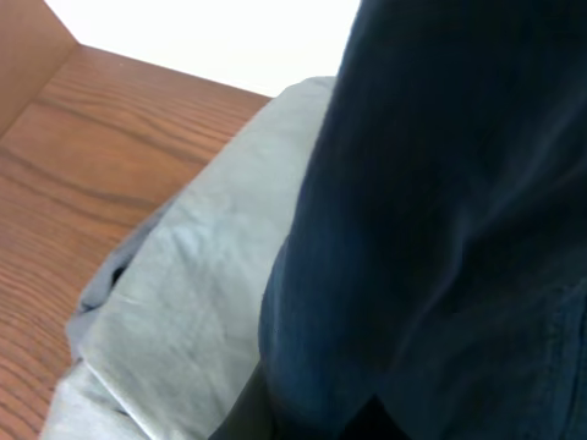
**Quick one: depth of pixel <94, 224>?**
Approx. 0.324 m.

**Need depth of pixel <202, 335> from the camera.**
Approx. 0.183 m.

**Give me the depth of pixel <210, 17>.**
Approx. 0.263 m.

